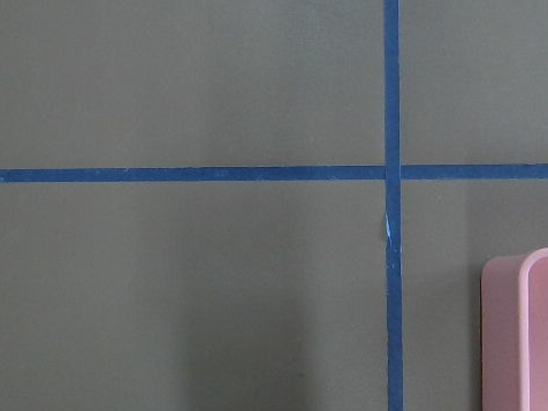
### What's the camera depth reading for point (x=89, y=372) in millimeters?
Looks like 384 mm.

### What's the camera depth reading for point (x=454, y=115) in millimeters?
Looks like 365 mm.

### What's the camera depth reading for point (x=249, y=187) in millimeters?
Looks like 378 mm.

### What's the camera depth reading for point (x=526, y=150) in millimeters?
Looks like 359 mm.

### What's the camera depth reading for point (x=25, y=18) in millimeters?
Looks like 401 mm.

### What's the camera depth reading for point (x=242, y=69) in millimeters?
Looks like 382 mm.

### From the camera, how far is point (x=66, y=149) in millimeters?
The depth is 394 mm.

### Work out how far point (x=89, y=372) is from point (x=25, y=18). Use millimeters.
Roughly 269 mm.

